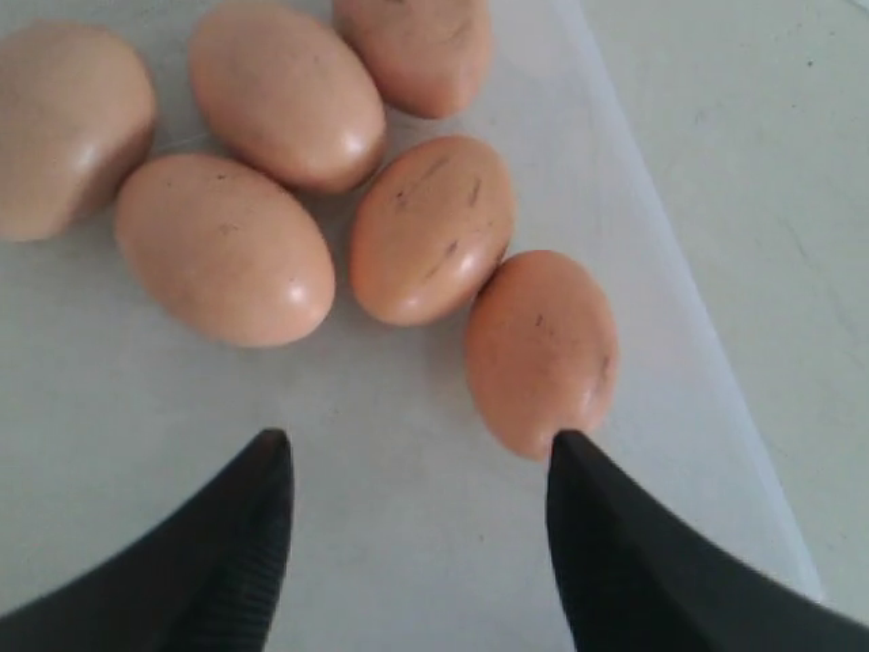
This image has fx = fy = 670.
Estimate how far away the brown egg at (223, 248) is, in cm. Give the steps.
Real size ≈ 5.5 cm
Opposite edges: (125, 183), (324, 316)
Apparent size = √((324 - 125)² + (316 - 183)²) = 239 px
Depth = focal length × real size / apparent size = 670 × 5.5 / 239 = 15.4 cm
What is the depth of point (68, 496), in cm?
18.1
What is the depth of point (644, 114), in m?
0.240
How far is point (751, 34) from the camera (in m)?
0.255
